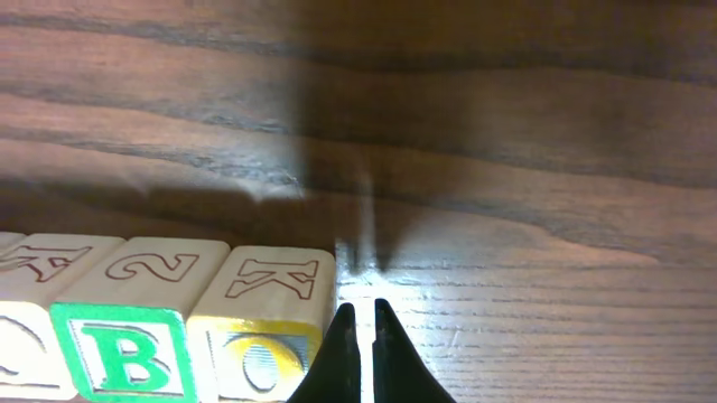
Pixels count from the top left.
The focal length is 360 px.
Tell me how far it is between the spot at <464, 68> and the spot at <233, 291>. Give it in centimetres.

Approx. 7.6 centimetres.

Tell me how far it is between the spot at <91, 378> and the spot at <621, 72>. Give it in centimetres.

Approx. 14.5 centimetres.

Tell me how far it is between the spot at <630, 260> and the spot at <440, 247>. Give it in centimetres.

Approx. 5.4 centimetres.

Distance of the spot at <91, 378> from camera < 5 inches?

Yes.

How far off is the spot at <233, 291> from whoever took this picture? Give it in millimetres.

Approx. 86 millimetres.

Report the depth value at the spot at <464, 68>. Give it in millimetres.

Approx. 85 millimetres.

